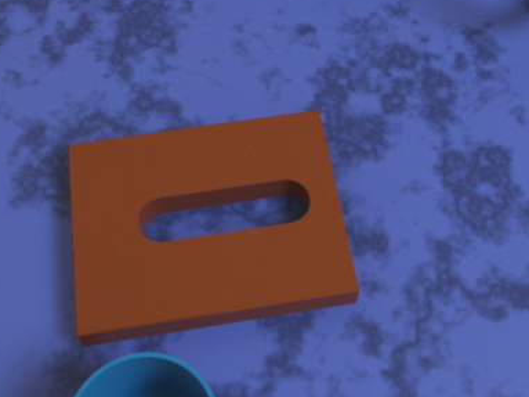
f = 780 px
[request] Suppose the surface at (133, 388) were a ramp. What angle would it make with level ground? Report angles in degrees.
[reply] 88°
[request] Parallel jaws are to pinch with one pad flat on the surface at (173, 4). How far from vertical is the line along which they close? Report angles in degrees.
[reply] 0°
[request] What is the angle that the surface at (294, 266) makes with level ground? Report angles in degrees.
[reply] 0°
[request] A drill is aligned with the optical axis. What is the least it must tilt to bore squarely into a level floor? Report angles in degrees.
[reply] 26°
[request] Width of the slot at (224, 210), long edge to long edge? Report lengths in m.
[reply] 0.018 m
